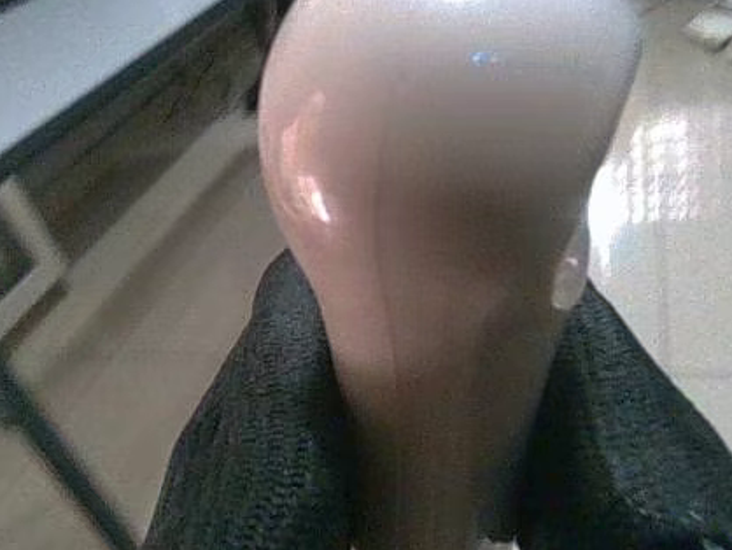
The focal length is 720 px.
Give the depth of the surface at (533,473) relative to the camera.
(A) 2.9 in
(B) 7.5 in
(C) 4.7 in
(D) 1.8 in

(A)

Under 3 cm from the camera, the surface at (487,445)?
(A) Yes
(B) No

(B)

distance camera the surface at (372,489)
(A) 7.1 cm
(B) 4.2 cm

(A)

